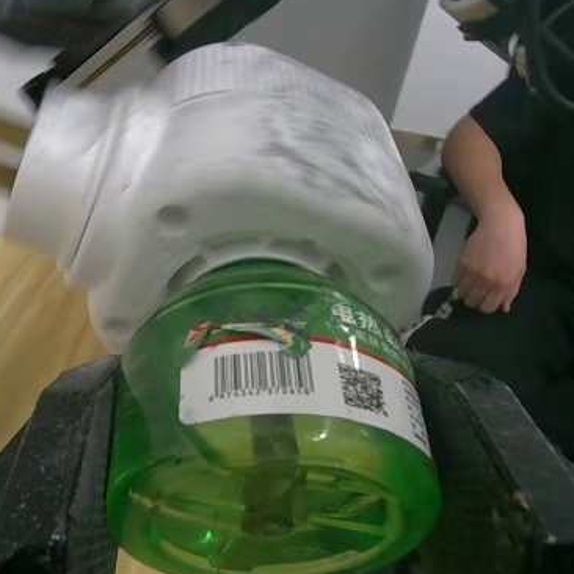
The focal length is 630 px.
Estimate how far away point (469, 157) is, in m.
0.938
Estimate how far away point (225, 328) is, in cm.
6.9
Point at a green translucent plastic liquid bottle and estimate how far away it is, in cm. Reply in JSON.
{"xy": [272, 463], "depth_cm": 6.1}
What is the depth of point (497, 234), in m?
0.912
